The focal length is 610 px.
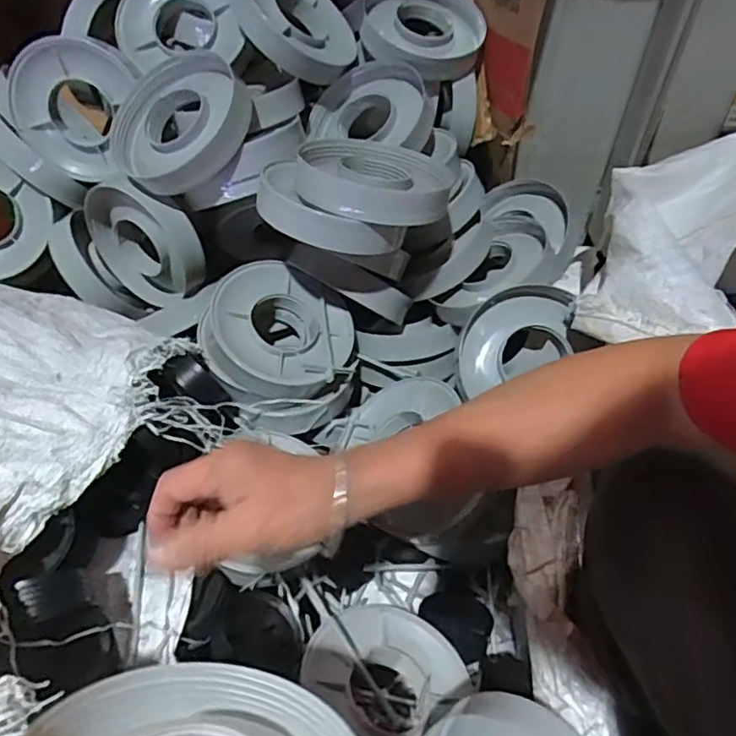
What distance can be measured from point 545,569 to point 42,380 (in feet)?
1.505

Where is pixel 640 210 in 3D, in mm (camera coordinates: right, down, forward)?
(253, -146, 552)

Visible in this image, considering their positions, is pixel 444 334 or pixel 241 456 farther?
pixel 444 334

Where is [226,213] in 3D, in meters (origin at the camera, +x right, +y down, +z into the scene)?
(-0.164, -0.181, 0.707)

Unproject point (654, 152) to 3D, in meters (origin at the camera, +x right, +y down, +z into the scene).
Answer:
(0.416, -0.313, 0.858)

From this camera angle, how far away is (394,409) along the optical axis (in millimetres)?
665

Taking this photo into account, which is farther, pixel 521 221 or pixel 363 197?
pixel 521 221

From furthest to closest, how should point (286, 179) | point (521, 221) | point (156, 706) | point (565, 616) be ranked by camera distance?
point (521, 221), point (286, 179), point (565, 616), point (156, 706)

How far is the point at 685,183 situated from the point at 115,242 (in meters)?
0.675

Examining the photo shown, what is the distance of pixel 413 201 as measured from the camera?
55.2 cm

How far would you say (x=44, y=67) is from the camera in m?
0.688

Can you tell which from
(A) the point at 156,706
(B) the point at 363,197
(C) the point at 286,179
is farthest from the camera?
(C) the point at 286,179

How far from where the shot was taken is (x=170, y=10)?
0.767 m

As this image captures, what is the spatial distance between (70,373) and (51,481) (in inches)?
4.68

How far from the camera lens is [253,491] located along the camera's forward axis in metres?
0.337

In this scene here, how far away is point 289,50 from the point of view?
686mm

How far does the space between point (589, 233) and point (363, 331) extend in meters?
0.509

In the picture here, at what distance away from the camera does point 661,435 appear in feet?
1.208

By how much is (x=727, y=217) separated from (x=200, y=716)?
628 millimetres

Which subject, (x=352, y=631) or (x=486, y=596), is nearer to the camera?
(x=352, y=631)

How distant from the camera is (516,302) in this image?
62.8cm

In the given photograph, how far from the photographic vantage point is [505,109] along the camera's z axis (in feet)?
2.589

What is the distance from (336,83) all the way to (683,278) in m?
0.470
